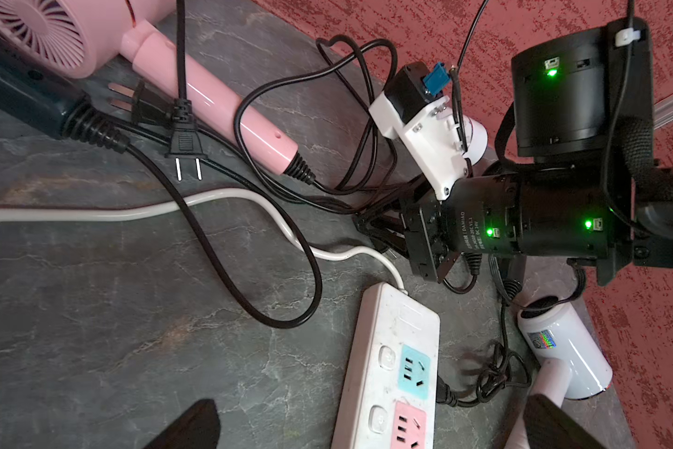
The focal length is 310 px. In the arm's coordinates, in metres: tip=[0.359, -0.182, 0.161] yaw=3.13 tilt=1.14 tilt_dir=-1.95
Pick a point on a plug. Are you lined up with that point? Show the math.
Plug: at (186, 148)
Spot straight below the gripper: (225, 425)
Offset right in the picture ≈ -0.071 m
Offset up in the picture ≈ 0.162 m
Picture right, in the arm's axes = (cos(yaw), sin(yaw)) = (cos(3.13), sin(3.13)) = (-1.000, 0.012)
Picture up, in the arm's axes = (-sin(yaw), cos(yaw)) = (-0.012, -1.000)
Move = offset right × picture right + offset up × picture up = -0.071 × (-1.000, 0.012) + 0.162 × (-0.012, -1.000) = (0.069, -0.163) m
Goal = tip + move = (0.359, -0.182) + (0.069, -0.163) = (0.428, -0.345) m
Length of the move = √(0.069² + (-0.163)²) = 0.177 m
Lined up (within 0.02 m)? 0.177 ≥ 0.02, so no
